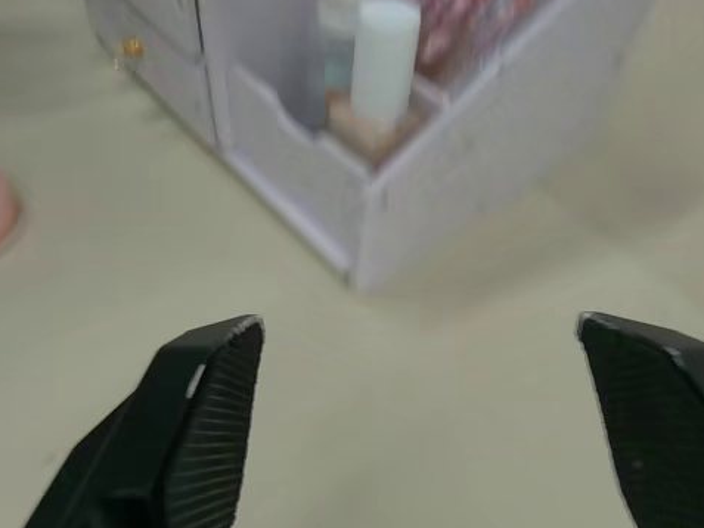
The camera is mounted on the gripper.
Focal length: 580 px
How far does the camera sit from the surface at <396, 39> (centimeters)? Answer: 20.9 cm
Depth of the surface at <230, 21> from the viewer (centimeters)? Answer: 26.5 cm
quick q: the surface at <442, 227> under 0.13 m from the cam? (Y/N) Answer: N
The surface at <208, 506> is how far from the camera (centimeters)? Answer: 7.2 cm
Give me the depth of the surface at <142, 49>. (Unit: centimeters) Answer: 32.7 cm
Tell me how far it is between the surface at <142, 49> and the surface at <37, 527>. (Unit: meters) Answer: 0.316 m
